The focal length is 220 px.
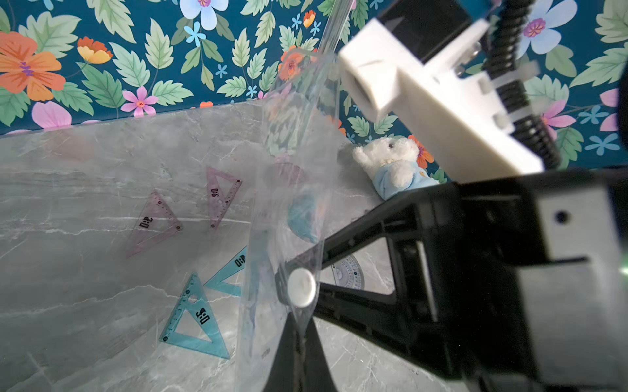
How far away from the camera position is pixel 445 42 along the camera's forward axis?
0.279 feet

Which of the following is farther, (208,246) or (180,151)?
(180,151)

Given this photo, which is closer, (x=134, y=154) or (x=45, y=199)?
(x=45, y=199)

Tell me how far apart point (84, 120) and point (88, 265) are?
0.876ft

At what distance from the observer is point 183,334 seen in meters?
0.250

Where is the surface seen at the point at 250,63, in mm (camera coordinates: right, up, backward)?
(-126, 295, -517)

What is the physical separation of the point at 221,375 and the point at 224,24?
1.755 ft

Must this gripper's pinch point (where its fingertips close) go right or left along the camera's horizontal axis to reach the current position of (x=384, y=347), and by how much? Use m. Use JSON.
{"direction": "right", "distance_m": 0.033}

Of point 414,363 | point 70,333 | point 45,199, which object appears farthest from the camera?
point 45,199

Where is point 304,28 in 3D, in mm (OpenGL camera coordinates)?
(2, 396, -549)

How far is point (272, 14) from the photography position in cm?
47.3

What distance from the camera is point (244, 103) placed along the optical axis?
54.5 cm

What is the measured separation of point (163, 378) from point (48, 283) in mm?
158

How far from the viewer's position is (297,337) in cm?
7.7

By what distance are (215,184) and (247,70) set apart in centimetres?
29.8

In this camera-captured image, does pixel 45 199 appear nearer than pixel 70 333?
No

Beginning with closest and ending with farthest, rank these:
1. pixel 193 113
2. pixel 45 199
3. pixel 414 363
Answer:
pixel 414 363 → pixel 45 199 → pixel 193 113

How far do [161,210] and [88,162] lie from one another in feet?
0.431

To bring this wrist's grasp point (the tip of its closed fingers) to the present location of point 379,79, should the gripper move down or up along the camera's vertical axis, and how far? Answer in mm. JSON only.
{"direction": "up", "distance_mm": 95}

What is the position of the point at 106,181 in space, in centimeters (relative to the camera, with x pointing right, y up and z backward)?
(-28.7, 2.1, -32.0)

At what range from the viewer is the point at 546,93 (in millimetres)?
392

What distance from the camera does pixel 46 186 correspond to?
289 mm

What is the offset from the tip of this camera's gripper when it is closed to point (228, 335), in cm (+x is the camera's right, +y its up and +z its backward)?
(-9.0, -10.6, -16.9)

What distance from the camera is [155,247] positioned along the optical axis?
0.292m

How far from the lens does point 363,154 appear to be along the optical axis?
496 mm

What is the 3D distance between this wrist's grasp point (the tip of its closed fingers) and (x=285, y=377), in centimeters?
3.4

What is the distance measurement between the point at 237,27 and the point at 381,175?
41.0 cm
